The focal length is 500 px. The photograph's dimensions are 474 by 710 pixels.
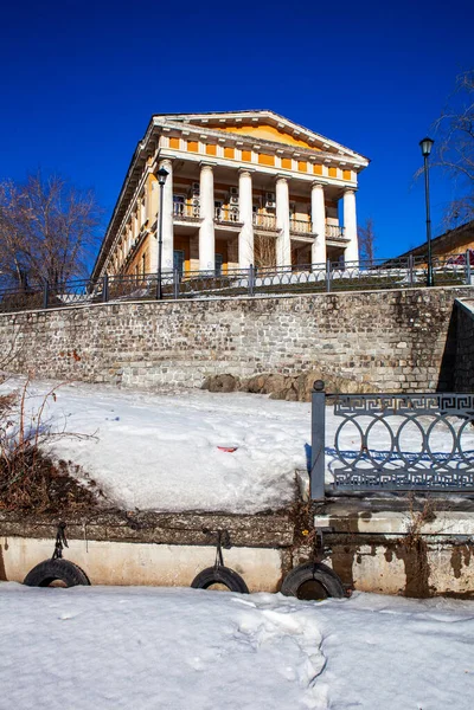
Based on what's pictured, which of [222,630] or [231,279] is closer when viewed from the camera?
[222,630]

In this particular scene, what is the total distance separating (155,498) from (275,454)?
157 cm

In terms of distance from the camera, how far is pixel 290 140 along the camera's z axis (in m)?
31.3

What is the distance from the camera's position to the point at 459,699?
252 cm

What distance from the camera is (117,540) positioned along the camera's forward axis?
4273 mm

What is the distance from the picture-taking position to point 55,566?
4.16 m

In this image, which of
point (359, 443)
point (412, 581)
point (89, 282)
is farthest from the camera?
point (89, 282)

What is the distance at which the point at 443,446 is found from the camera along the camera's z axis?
21.4 ft

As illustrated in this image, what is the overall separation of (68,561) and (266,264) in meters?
22.8

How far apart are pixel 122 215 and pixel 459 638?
40847 millimetres

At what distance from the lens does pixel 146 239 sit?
95.7ft

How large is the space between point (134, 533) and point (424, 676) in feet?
8.08

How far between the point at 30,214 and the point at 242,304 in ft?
54.4

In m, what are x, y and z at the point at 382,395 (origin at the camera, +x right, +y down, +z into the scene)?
(1.26, 0.36, 4.34)

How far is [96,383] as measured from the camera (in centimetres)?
1478

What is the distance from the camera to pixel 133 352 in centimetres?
1510

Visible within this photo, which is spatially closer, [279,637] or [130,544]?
[279,637]

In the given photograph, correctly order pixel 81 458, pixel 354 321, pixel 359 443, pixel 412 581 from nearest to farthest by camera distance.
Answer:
pixel 412 581 → pixel 81 458 → pixel 359 443 → pixel 354 321

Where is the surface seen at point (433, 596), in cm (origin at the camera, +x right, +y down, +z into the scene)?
(158, 196, 403)

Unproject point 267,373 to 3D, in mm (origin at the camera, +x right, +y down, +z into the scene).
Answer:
(871, 530, 14391)

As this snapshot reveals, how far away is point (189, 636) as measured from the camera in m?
3.06

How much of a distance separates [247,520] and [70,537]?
5.06ft

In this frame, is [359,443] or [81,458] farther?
[359,443]
